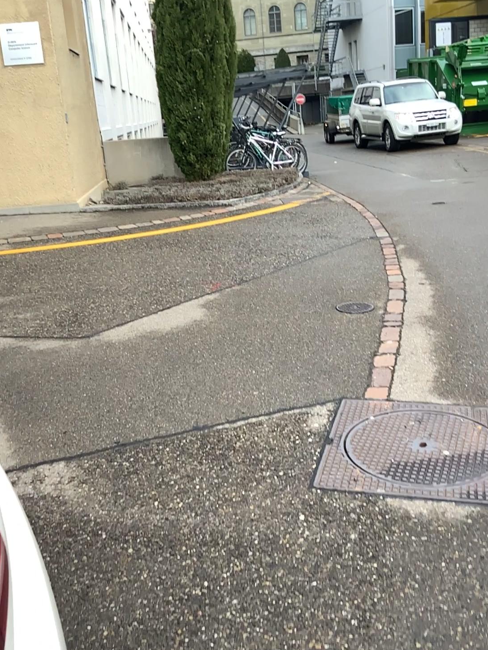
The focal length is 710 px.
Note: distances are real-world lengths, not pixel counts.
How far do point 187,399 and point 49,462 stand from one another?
76 centimetres

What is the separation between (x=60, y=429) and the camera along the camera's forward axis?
3351 millimetres

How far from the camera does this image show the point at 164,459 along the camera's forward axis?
3.05 metres

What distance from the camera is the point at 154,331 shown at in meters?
4.55

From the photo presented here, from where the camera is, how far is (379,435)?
3.13 metres

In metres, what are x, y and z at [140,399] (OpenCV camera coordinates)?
(-0.51, 0.37, 3.60)

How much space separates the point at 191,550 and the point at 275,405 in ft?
3.66

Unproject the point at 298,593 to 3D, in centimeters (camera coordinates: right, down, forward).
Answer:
(17, 83, 223)

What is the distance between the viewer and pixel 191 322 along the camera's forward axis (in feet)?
15.6

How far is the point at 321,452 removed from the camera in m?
3.02

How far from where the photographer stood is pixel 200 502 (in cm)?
272

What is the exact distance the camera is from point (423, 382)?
3.64 meters

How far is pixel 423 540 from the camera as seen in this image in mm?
2423

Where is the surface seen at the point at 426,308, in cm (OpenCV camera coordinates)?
(119, -11, 462)

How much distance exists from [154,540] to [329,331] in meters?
2.10
